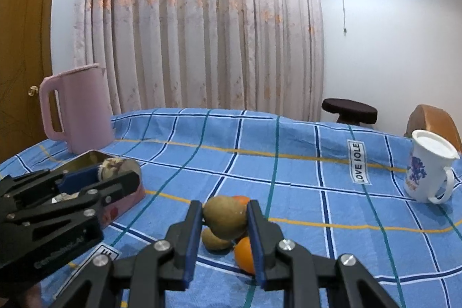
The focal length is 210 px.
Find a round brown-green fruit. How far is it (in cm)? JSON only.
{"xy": [223, 213], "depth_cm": 10.9}
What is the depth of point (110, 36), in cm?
83.6
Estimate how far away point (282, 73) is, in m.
1.781
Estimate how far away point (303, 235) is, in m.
0.202
